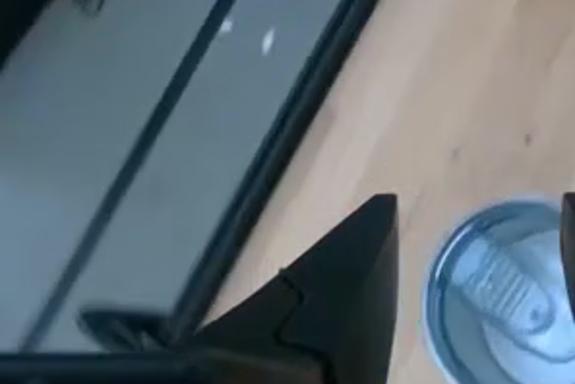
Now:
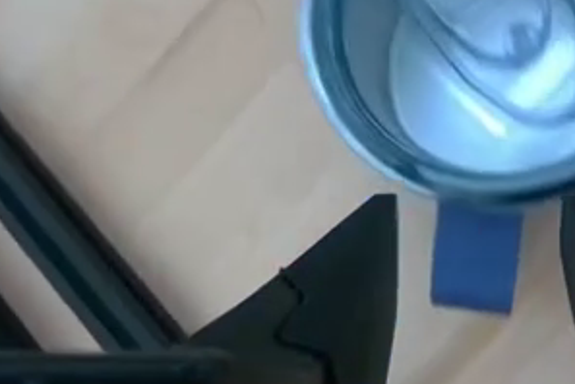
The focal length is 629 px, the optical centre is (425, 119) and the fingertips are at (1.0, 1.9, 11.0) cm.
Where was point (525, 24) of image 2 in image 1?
[539, 307]
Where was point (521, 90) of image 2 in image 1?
[547, 344]
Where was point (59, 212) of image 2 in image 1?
out of view
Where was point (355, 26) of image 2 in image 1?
[455, 328]
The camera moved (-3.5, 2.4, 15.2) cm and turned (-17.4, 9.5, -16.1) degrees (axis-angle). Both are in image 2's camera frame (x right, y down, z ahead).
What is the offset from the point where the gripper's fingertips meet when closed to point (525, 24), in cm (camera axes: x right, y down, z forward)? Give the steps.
Same point in image 1: (539, 307)
Lens distortion: small
Without the rotation = (539, 307) rotated by (17.4, -9.5, 16.1) degrees = (404, 120)
Parallax in x = 404 - 525 = -121 px
Pixels from centre = 404 - 425 = -21 px
Depth = (focal length × move right - pixels from centre × move ahead) / parallax = (629 × (-3.5) - (-21) × 15.2) / (-121) = (-2201.5 - (-319.2)) / (-121) = -1882.3 / (-121) = 15.6 cm
Right of the camera = (x - centre x) × depth / focal length = (525 - 425) × 15.6 / 629 = 2.5 cm
Down from the camera = (y - centre y) × depth / focal length = (24 - 119) × 15.6 / 629 = -2.4 cm
From the fingertips = (right, down, depth) - fingertips = (2.5, -2.4, 15.6) - (1.0, 1.9, 11.0) = (1.5, -4.3, 4.6) cm
Between the fingers? no
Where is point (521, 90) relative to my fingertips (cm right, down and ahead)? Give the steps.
Same point in image 1: (547, 344)
Lens distortion: small
Without the rotation = (547, 344) rotated by (17.4, -9.5, 16.1) degrees = (401, 153)
Parallax in x = 401 - 521 = -120 px
Pixels from centre = 401 - 425 = -24 px
Depth = (focal length × move right - pixels from centre × move ahead) / parallax = (629 × (-3.5) - (-24) × 15.2) / (-120) = (-2201.5 - (-364.8)) / (-120) = -1836.7 / (-120) = 15.3 cm
Right of the camera = (x - centre x) × depth / focal length = (521 - 425) × 15.3 / 629 = 2.3 cm
Down from the camera = (y - centre y) × depth / focal length = (90 - 119) × 15.3 / 629 = -0.7 cm
From the fingertips = (right, down, depth) - fingertips = (2.3, -0.7, 15.3) - (1.0, 1.9, 11.0) = (1.3, -2.6, 4.3) cm
Between the fingers? no
